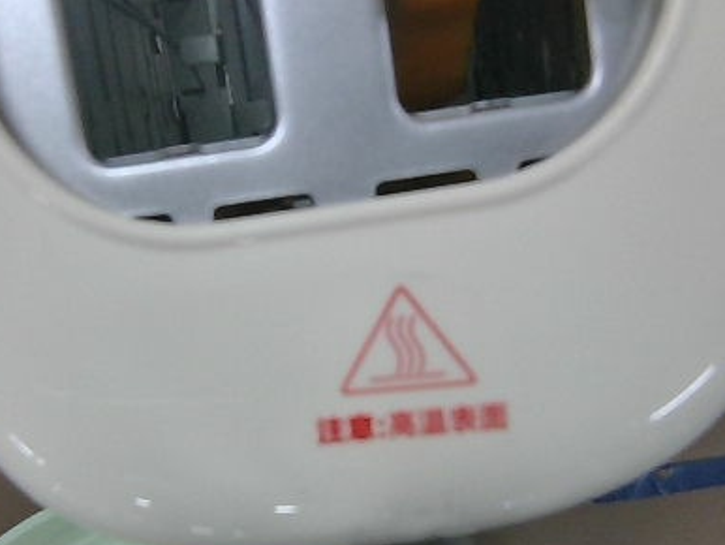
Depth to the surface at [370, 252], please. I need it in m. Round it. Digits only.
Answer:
0.11
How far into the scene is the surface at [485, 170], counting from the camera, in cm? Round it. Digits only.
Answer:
12
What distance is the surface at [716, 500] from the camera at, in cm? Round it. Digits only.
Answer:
28
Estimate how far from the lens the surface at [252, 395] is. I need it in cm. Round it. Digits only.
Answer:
11
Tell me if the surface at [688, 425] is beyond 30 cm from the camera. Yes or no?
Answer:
no
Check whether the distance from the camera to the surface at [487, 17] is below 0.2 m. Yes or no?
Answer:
yes
